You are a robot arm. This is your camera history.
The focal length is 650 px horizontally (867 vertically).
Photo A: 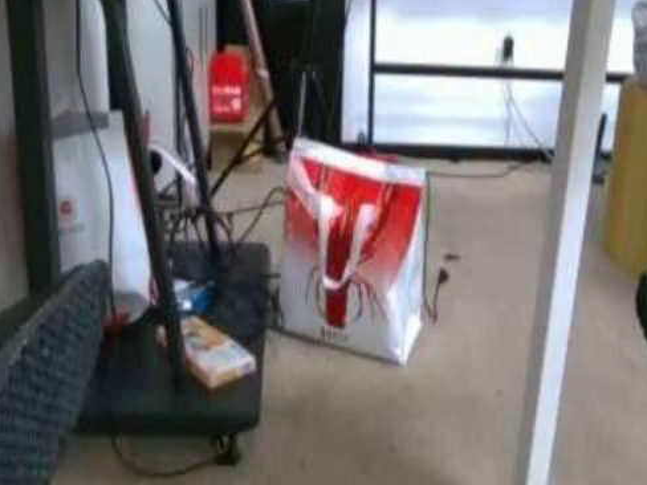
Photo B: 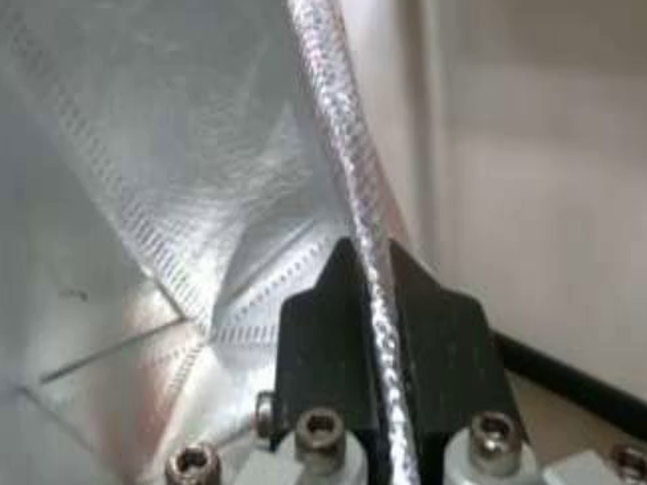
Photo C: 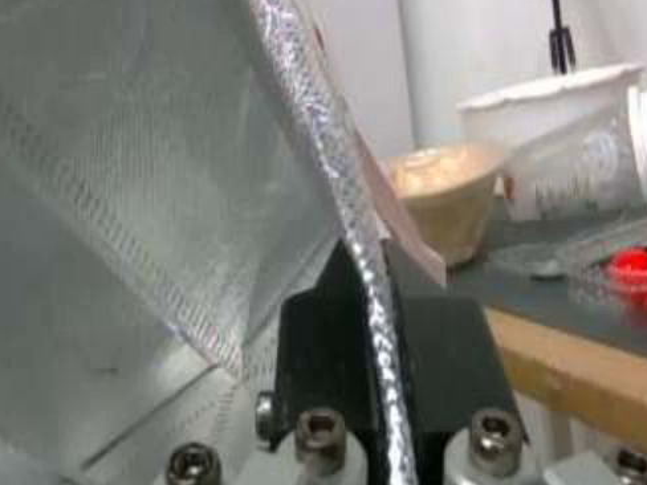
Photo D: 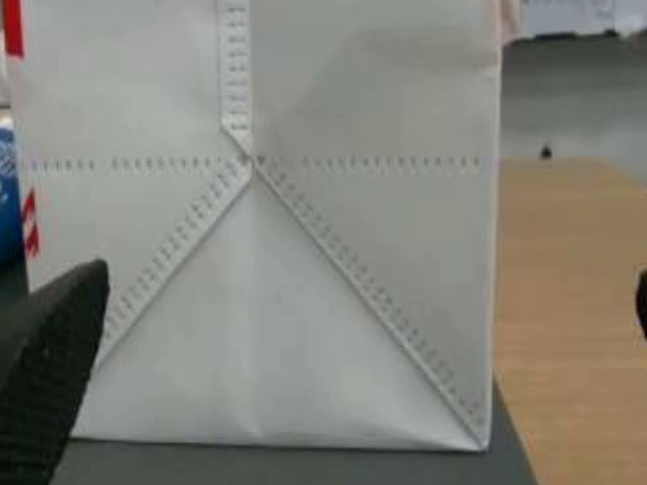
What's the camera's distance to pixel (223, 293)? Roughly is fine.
0.3 m
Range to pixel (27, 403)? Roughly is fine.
0.1 m
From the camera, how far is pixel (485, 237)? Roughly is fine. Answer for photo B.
1.2 m
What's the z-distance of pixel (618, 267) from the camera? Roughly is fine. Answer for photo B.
1.0 m
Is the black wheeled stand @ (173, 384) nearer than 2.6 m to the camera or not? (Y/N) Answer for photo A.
Y
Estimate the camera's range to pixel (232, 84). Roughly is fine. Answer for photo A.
2.5 m
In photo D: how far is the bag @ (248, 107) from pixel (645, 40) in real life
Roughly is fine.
2.9 m
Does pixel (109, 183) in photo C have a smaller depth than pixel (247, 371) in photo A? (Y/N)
Y
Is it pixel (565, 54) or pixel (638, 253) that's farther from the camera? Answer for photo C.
pixel (565, 54)
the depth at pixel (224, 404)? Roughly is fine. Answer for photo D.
0.3 m
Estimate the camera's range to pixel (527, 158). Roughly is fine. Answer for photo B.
1.1 m
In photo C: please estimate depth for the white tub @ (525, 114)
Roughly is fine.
0.7 m
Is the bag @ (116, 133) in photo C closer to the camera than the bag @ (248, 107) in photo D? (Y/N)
Y
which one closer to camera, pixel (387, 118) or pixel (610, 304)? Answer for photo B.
pixel (610, 304)
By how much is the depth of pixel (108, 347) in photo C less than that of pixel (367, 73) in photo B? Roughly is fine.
1.2 m
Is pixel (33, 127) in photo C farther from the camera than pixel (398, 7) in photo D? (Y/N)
N
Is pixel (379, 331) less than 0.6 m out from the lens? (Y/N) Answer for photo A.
N
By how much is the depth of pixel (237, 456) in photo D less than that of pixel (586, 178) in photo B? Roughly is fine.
0.8 m
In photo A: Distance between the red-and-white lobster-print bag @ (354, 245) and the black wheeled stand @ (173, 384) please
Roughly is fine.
0.4 m
